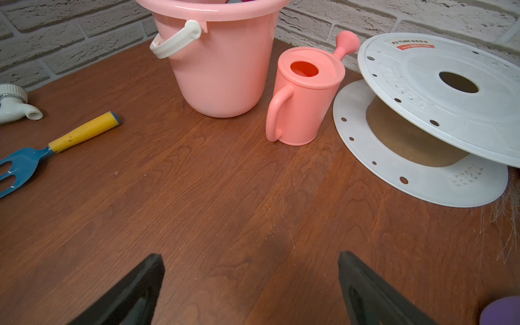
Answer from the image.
> Approach-axis distance from fingertips to the blue fork at pixel x=101, y=122, please.
A) 40.1 cm
B) 15.1 cm
C) 9.3 cm
D) 24.6 cm
D)
> Alignment to the blue fork at pixel x=101, y=122, two components please: lateral and vertical.
A) left by 26.4 cm; up by 0.1 cm
B) right by 26.4 cm; up by 0.1 cm
A)
